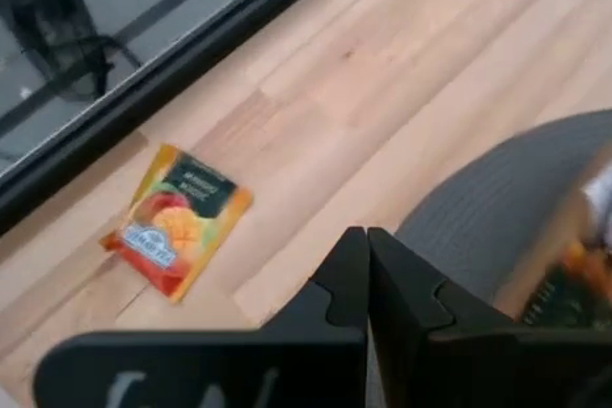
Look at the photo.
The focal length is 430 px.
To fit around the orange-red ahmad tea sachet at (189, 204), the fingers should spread 6.1 centimeters.
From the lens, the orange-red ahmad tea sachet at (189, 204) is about 25.6 centimeters away.
